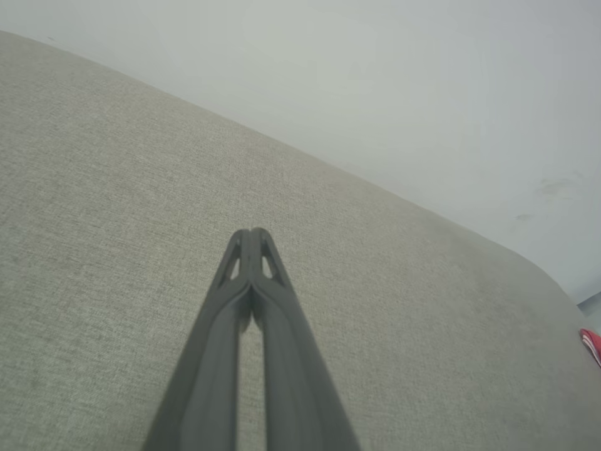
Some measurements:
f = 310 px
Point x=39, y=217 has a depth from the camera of 18.1 cm.
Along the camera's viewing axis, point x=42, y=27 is 48.2 cm out.
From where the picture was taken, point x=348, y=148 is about 67.7 cm away.
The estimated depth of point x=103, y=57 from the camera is 52.2 cm.
